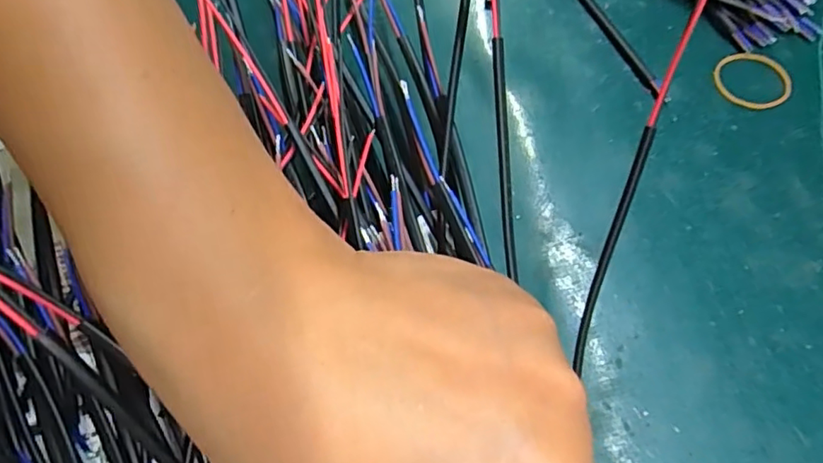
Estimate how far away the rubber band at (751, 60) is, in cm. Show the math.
Opposite edges: (712, 82), (792, 82)
Physical size ~ 3.7 cm
Size in the image = 792 - 712 = 80 px
Focal length ~ 550 px
Depth = focal length * physical size / size in the image = 550 * 3.7 / 80 = 25.4 cm
